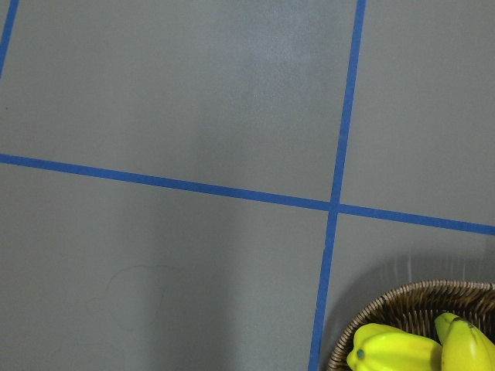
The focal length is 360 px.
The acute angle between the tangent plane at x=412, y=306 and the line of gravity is 59°.
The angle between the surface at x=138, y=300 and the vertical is 90°.
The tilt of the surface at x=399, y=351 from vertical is 73°.
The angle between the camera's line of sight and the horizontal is 85°.
